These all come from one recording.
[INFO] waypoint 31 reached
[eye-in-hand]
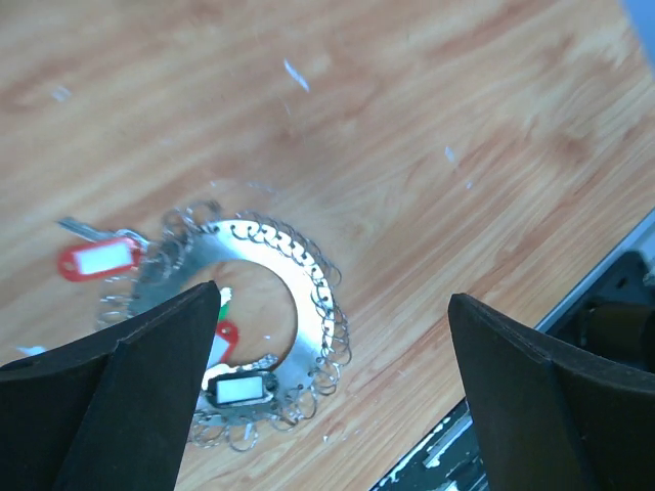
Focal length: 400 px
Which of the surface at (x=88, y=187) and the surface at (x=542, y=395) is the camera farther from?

The surface at (x=88, y=187)

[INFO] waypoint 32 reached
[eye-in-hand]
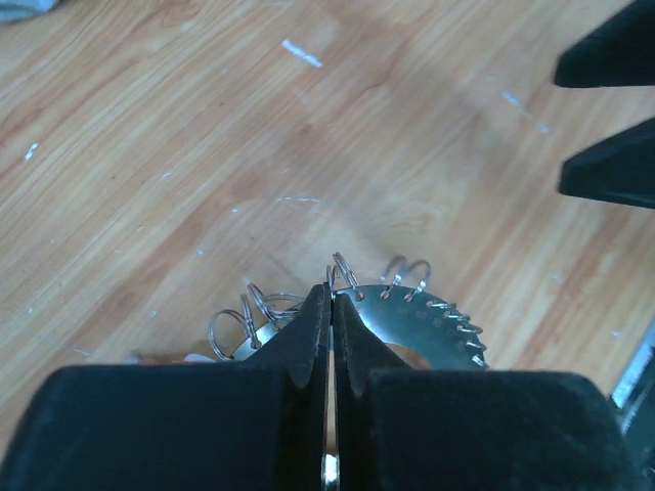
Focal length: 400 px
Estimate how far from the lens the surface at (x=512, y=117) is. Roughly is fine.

Approx. 27 cm

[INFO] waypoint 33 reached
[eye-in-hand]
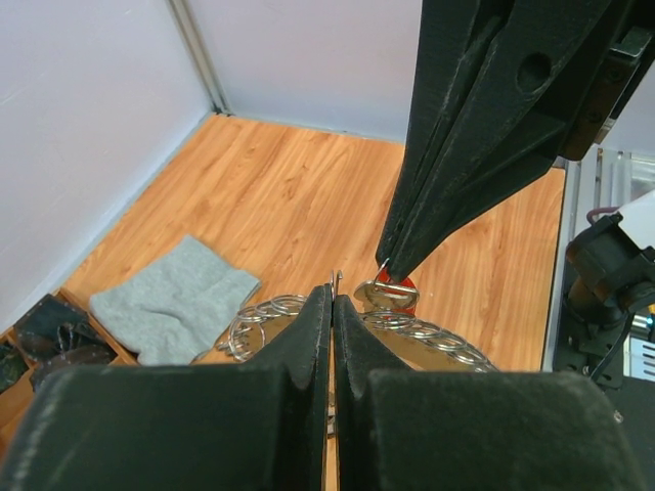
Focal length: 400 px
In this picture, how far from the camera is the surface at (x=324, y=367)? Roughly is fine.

Approx. 8 cm

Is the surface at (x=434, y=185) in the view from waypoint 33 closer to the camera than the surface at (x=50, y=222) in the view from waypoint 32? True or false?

True

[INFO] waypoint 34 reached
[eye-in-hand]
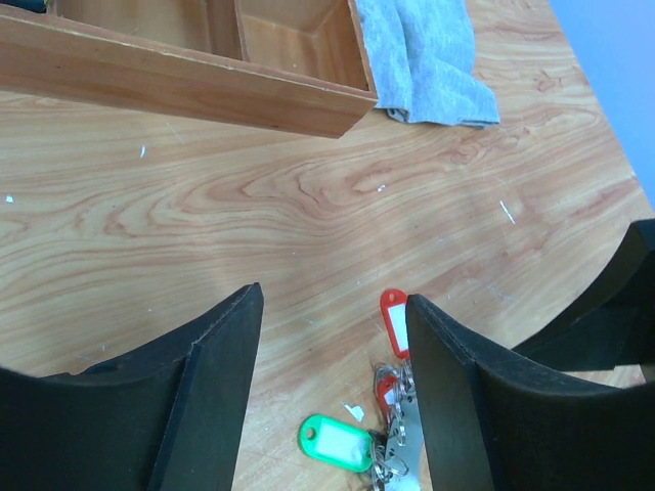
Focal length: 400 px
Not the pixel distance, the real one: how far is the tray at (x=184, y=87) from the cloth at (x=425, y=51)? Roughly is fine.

Approx. 22 cm

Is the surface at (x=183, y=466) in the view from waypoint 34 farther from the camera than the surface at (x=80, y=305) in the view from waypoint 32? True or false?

False

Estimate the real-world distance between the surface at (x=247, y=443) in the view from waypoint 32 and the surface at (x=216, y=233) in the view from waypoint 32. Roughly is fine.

Approx. 20 cm

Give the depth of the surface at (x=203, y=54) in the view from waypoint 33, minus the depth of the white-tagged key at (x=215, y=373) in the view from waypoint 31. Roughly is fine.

55 cm

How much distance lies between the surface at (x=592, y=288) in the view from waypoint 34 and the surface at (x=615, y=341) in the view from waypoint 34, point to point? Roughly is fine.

Approx. 3 cm

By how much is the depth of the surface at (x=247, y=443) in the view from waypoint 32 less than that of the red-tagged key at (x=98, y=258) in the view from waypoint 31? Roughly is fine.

22 cm

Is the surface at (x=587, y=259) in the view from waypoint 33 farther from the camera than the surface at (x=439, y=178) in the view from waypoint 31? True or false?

True

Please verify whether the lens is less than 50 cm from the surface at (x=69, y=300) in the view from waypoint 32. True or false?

True

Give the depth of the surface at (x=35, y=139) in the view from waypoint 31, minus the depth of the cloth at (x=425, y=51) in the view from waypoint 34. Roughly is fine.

-9 cm

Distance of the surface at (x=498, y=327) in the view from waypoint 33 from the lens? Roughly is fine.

Approx. 51 cm

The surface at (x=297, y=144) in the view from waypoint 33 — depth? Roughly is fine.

Approx. 77 cm

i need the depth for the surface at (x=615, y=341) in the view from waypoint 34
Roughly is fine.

Approx. 21 cm

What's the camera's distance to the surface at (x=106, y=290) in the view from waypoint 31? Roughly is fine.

Approx. 25 cm

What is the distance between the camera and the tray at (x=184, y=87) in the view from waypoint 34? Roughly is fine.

Approx. 21 cm

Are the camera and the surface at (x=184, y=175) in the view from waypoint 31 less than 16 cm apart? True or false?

False

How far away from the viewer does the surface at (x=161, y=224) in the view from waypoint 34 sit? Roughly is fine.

Approx. 21 cm

